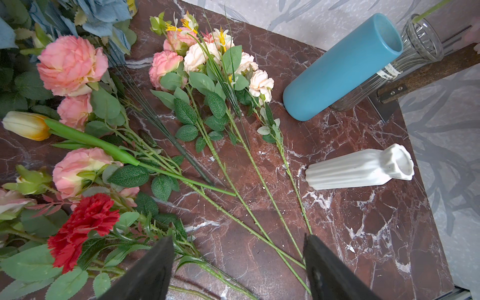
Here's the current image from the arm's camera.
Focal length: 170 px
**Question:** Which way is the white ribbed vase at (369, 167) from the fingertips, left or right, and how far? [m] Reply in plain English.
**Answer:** To line the gripper up with the white ribbed vase at (369, 167), it needs to move 0.213 meters right.

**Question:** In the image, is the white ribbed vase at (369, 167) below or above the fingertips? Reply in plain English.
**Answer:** The white ribbed vase at (369, 167) appears above the fingertips in the image.

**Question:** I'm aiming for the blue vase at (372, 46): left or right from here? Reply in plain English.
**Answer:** The side of the gripper that the blue vase at (372, 46) is on is the right.

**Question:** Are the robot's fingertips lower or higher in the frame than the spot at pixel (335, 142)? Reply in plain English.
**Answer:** The robot's fingertips are lower in the frame.

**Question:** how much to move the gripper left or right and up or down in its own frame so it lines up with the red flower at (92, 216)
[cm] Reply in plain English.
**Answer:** The in-plane displacement from the gripper axis to the red flower at (92, 216) amounts to 15.4 centimeters left and 5.1 centimeters down.

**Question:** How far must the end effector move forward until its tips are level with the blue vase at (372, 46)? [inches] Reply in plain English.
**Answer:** Moving straight along its axis, the tool tip reaches the level of the blue vase at (372, 46) after 9.1 inches.

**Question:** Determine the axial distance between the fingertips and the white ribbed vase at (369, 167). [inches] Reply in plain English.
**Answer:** In the pointing direction, the distance still to close between the jaws and the white ribbed vase at (369, 167) is 6.7 inches.

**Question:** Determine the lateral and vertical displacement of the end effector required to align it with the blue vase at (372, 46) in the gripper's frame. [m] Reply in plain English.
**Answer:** To center the blue vase at (372, 46) on the tool axis, the gripper moves 0.203 meters right and 0.104 meters up.

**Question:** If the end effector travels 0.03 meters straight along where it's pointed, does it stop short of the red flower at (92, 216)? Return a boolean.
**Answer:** True

